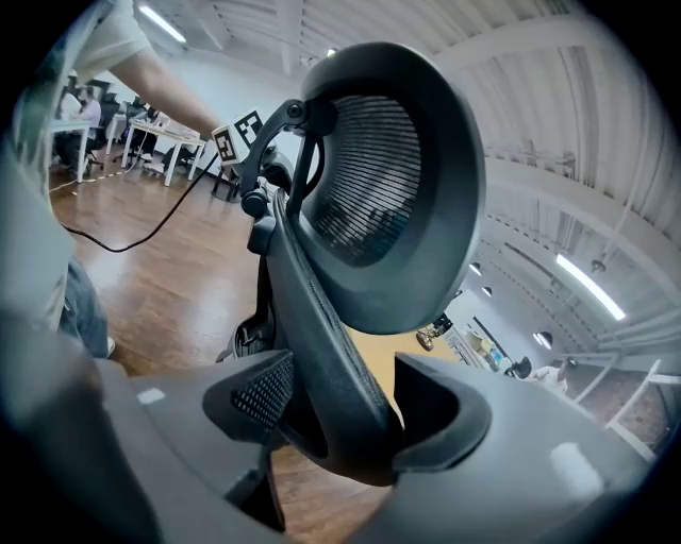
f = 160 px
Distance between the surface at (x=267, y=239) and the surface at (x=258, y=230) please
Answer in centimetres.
approximately 1.4 cm

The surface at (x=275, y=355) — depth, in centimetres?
approximately 9.2 cm

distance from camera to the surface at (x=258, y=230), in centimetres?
approximately 15.7 cm

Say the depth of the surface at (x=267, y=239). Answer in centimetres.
approximately 16.3 cm

